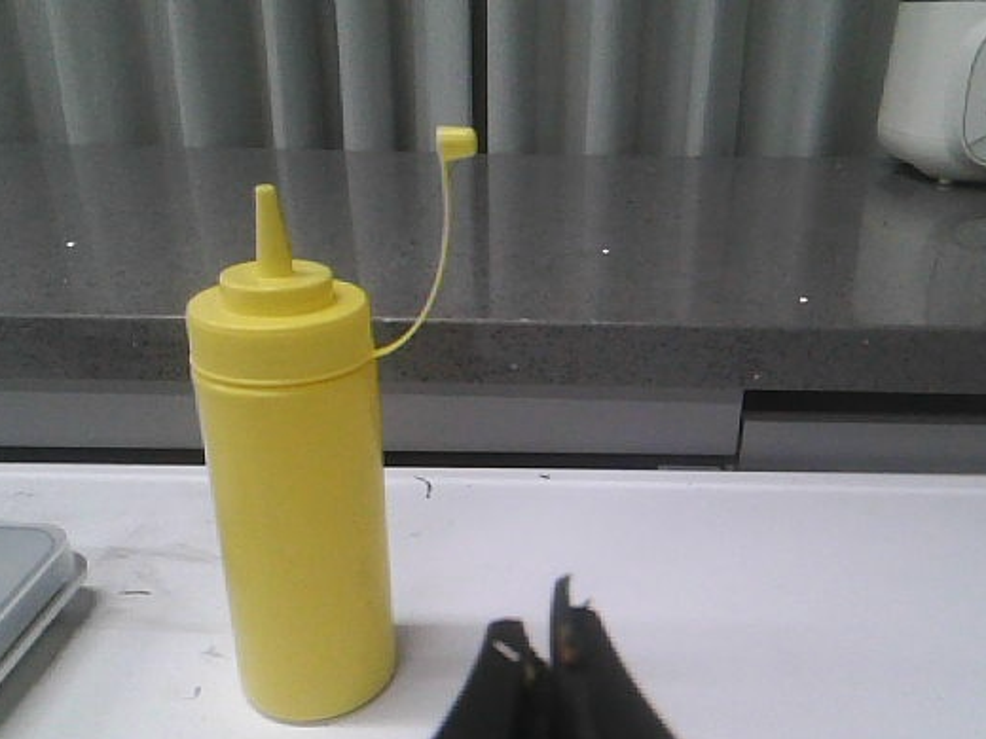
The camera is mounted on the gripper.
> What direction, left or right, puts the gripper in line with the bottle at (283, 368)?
left
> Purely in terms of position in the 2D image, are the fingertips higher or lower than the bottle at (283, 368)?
lower
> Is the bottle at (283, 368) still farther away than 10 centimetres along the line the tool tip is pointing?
yes
